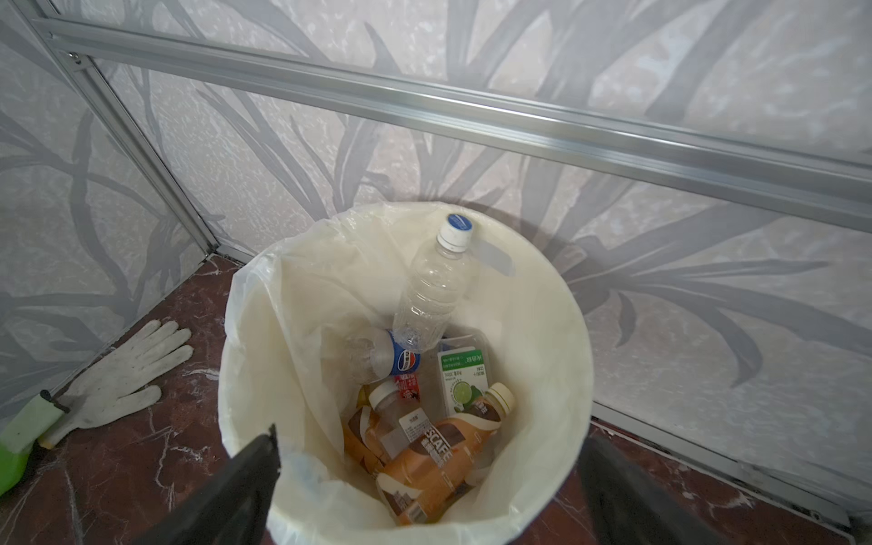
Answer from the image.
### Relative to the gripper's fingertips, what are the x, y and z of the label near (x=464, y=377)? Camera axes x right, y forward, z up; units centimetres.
(4.9, 27.5, -6.5)

